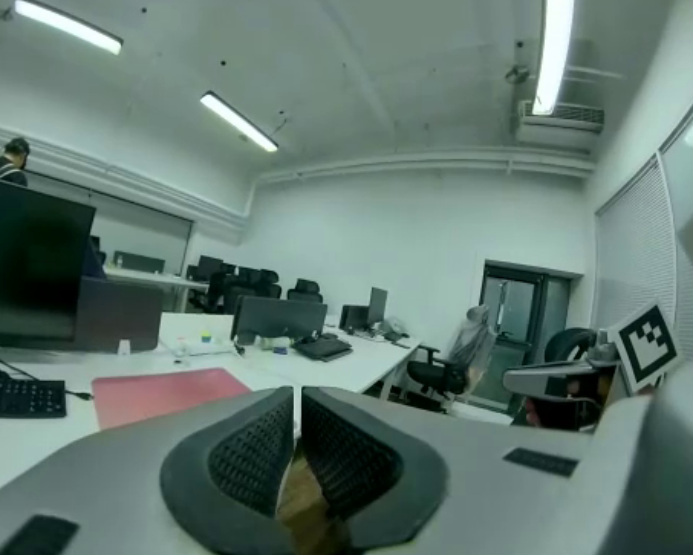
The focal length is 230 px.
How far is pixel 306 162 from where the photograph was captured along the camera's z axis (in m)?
3.654

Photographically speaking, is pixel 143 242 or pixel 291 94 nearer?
pixel 291 94

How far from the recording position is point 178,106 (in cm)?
226.7

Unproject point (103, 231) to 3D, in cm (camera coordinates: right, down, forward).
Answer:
(-340.4, -66.9, 211.9)

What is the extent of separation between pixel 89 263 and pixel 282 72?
2739mm

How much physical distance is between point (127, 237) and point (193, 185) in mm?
1354

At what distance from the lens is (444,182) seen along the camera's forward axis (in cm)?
287.0

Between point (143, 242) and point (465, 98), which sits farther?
point (143, 242)

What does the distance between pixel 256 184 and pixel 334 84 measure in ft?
7.445

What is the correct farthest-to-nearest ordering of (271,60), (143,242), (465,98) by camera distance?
(143,242) > (465,98) > (271,60)

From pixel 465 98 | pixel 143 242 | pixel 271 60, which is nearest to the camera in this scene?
pixel 271 60

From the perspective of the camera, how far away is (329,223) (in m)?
3.444

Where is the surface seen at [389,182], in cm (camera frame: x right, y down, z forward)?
(63.2, -132.0, 315.9)

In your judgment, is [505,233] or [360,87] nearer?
[360,87]

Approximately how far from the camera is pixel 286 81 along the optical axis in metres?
2.186

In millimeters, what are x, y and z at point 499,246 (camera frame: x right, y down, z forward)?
(1775, -338, 2534)

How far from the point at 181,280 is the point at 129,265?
2.674 feet

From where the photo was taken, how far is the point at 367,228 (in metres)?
3.199

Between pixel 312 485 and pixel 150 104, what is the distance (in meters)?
4.671

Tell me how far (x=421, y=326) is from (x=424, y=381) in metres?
0.785

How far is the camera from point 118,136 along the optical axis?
6.036 ft

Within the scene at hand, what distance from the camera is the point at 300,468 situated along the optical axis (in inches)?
47.10

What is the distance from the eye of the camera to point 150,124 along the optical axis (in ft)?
7.140
